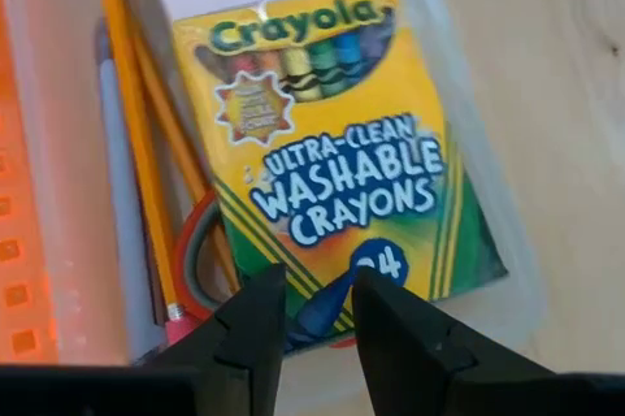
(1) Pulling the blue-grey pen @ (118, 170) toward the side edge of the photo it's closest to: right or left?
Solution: left
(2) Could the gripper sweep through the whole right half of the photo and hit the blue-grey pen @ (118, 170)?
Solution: no
